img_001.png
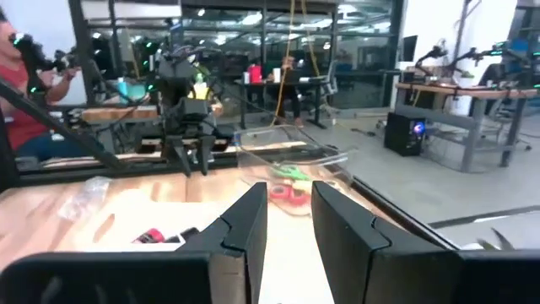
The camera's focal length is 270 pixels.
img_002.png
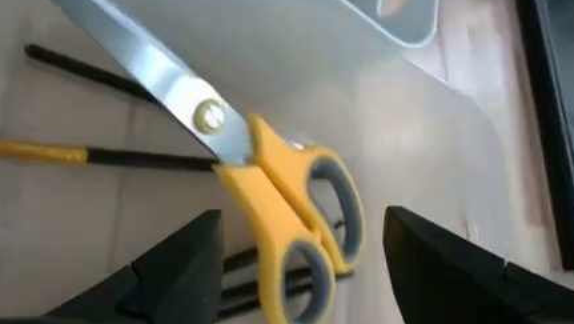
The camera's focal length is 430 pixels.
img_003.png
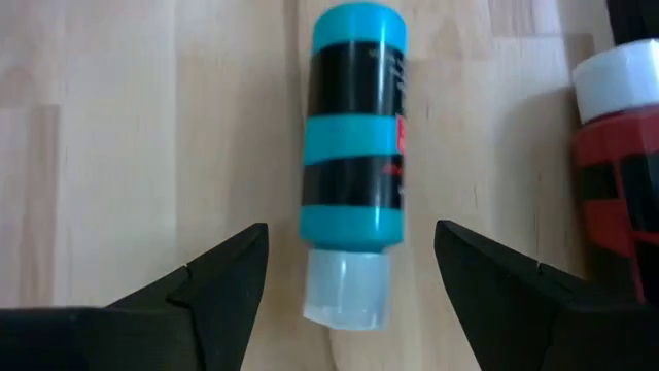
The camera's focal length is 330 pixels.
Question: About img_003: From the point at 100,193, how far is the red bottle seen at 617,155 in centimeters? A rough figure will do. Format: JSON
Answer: {"answer_cm": 18}

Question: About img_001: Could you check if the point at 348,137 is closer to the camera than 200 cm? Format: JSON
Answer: {"answer": false}

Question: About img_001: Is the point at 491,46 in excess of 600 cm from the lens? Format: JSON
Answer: {"answer": false}

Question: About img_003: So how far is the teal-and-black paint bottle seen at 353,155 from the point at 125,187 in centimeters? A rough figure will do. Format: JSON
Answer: {"answer_cm": 9}

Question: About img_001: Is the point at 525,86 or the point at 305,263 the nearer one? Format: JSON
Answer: {"answer": "point at 305,263"}

